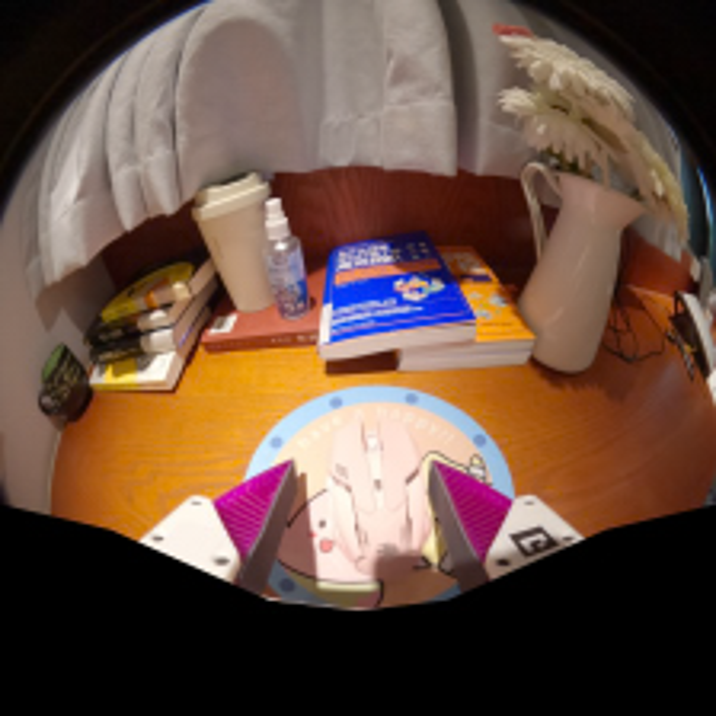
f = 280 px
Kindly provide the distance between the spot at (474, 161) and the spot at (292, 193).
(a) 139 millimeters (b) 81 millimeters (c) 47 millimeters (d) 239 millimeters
d

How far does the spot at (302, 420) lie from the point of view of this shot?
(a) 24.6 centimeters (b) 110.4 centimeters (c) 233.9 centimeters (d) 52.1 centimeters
a

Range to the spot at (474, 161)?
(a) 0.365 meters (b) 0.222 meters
b

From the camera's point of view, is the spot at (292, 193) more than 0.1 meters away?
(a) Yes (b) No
a

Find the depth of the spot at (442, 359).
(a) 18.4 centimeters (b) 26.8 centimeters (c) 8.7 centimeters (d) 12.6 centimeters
b

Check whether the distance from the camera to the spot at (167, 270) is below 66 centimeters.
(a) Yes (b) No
a

